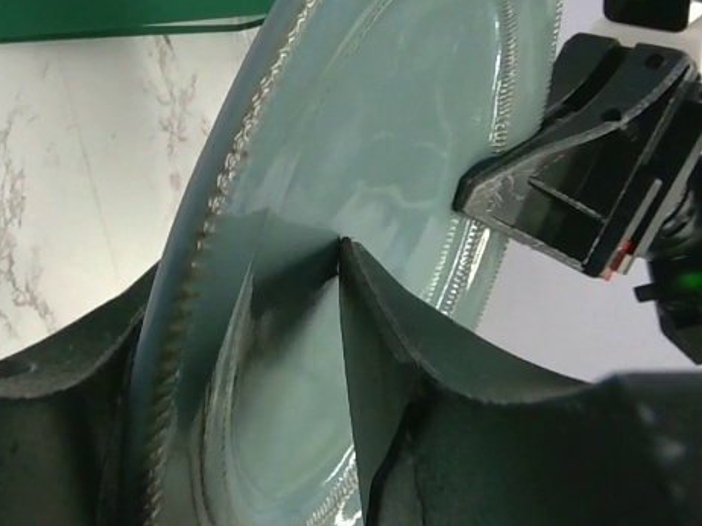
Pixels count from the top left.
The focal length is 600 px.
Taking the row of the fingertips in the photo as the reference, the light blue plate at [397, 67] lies above it.
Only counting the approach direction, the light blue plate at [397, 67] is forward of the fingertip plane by 3.0 centimetres.
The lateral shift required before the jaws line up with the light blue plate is 3.1 centimetres right.
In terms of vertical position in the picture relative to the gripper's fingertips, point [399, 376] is further down.
